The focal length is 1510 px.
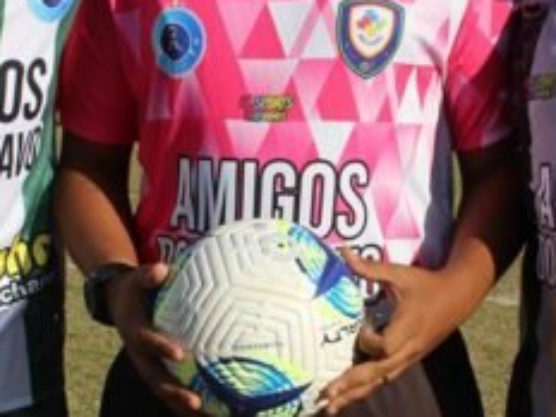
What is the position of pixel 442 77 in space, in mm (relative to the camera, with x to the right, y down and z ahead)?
(304, -242, 2795)

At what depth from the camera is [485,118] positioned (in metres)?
2.82

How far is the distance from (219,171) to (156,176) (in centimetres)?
16

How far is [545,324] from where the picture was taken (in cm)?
279

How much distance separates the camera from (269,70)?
271cm

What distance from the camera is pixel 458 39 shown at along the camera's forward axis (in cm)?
279

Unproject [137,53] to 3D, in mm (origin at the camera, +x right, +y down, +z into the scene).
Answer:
(-262, -289, 2823)

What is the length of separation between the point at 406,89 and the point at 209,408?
0.70m

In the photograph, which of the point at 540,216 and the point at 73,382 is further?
the point at 73,382

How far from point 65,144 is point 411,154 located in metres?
0.71

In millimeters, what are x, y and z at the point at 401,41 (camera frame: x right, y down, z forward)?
(223, -300, 2720)

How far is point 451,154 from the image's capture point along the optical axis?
2864mm

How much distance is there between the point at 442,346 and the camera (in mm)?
2860

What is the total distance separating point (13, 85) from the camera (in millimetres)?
2840

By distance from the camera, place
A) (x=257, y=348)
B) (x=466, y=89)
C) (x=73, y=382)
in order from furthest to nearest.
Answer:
(x=73, y=382)
(x=466, y=89)
(x=257, y=348)

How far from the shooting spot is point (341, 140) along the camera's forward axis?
8.87ft

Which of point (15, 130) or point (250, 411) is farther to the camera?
point (15, 130)

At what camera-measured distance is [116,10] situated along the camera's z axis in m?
2.87

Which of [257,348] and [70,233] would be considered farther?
[70,233]

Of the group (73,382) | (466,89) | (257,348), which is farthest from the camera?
(73,382)

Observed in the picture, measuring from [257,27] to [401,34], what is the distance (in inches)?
10.2

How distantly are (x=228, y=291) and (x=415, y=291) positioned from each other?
0.38m

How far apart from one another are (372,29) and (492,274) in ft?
1.64
